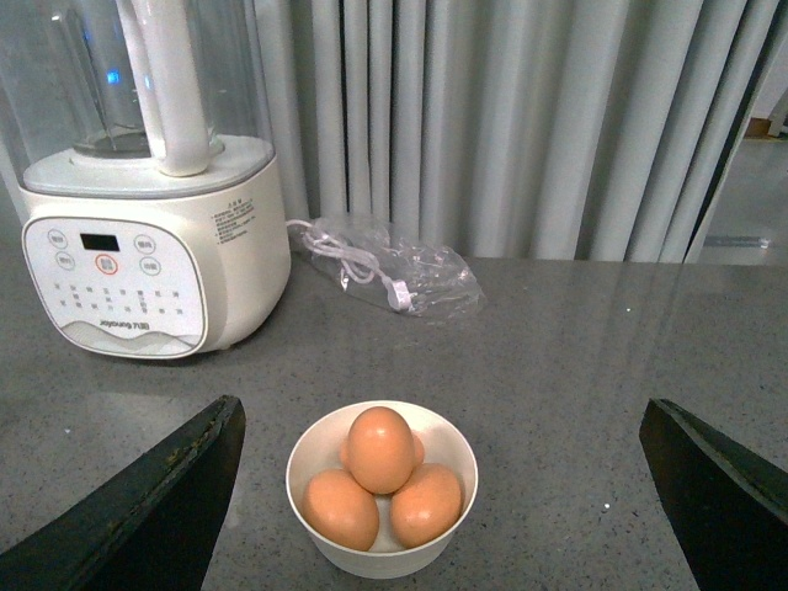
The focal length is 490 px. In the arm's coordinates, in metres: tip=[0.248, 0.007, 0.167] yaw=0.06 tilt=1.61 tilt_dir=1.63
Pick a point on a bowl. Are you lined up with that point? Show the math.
Bowl: at (382, 559)
Going straight down, the gripper lands: below the picture
Offset right in the picture ≈ -0.018 m
Offset up in the picture ≈ 0.086 m
Picture right, in the arm's axes = (cos(yaw), sin(yaw)) = (cos(0.06), sin(0.06)) = (0.998, 0.060)
Picture up, in the arm's axes = (-sin(yaw), cos(yaw)) = (-0.060, 0.998)
Move = offset right · picture right + offset up · picture up = -0.018 · (0.998, 0.060) + 0.086 · (-0.060, 0.998) = (-0.023, 0.085) m
Goal = tip + move = (0.248, 0.007) + (-0.023, 0.085) = (0.225, 0.092) m
Distance to move = √((-0.023)² + 0.085²) = 0.088 m
Lined up (within 0.02 m)? 0.088 ≥ 0.02, so no
